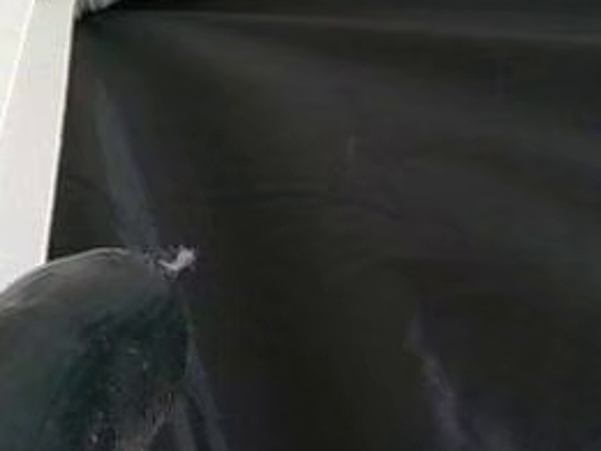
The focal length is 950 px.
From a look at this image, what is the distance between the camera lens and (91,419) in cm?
7.1

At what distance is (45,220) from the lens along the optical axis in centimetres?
33.7

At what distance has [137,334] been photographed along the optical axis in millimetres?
81

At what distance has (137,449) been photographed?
8.5cm

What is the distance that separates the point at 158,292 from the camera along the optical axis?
0.288ft

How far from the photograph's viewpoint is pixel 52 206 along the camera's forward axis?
0.355m

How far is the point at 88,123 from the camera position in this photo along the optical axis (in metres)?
0.418
